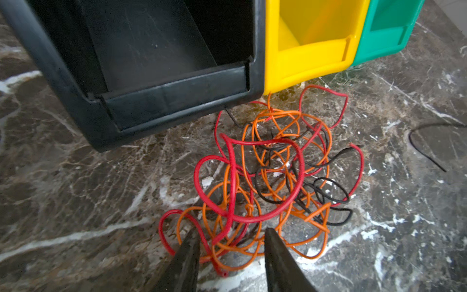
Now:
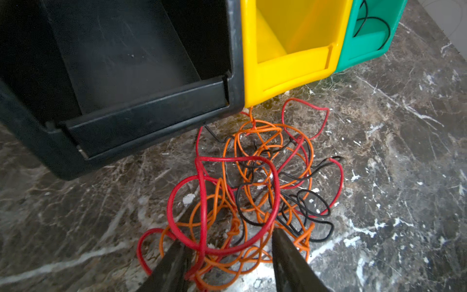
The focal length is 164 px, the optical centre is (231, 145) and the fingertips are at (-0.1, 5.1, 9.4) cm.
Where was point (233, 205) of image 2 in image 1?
[249, 189]
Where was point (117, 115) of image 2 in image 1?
[147, 92]
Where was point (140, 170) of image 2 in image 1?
[162, 152]
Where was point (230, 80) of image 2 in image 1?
[252, 65]
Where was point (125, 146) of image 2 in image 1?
[153, 122]
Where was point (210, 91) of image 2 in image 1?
[232, 75]
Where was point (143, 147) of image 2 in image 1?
[169, 125]
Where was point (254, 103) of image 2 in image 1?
[273, 90]
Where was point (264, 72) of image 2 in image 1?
[284, 60]
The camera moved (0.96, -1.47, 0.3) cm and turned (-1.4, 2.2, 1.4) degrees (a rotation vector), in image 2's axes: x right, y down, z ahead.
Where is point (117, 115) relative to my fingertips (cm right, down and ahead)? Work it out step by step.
Same point in image 1: (147, 92)
Lens distortion: small
Corrected for the turn = (147, 92) rotated by (1.4, -2.2, -1.4) degrees = (137, 89)
Disparity in y = 89 - 115 = -26 px
Pixels from centre = 89 - 145 = -56 px
Depth = (focal length * move down - pixels from centre * move ahead) / disparity = (164 * (-1.47) - (-56) * 0.3) / (-26) = (-241.08 - (-16.8)) / (-26) = -224.28 / (-26) = 8.6 cm
Right of the camera = (x - centre x) * depth / focal length = (117 - 231) * 8.6 / 164 = -6.0 cm
Down from the camera = (y - centre y) * depth / focal length = (115 - 145) * 8.6 / 164 = -1.6 cm
From the fingertips = (right, down, depth) - fingertips = (-6.0, -1.6, 8.6) - (-0.1, 5.1, 9.4) = (-5.9, -6.7, -0.8) cm
Between the fingers? no
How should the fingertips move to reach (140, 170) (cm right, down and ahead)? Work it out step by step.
Same point in image 1: (162, 152)
Lens distortion: small
Corrected for the turn = (162, 152) rotated by (1.4, -2.2, -1.4) degrees = (155, 150)
Disparity in y = 150 - 170 = -20 px
Pixels from centre = 150 - 145 = 5 px
Depth = (focal length * move down - pixels from centre * move ahead) / disparity = (164 * (-1.47) - 5 * 0.3) / (-20) = (-241.08 - 1.5) / (-20) = -242.58 / (-20) = 12.1 cm
Right of the camera = (x - centre x) * depth / focal length = (140 - 231) * 12.1 / 164 = -6.7 cm
Down from the camera = (y - centre y) * depth / focal length = (170 - 145) * 12.1 / 164 = 1.8 cm
From the fingertips = (right, down, depth) - fingertips = (-6.7, 1.8, 12.1) - (-0.1, 5.1, 9.4) = (-6.6, -3.3, 2.7) cm
Between the fingers? no
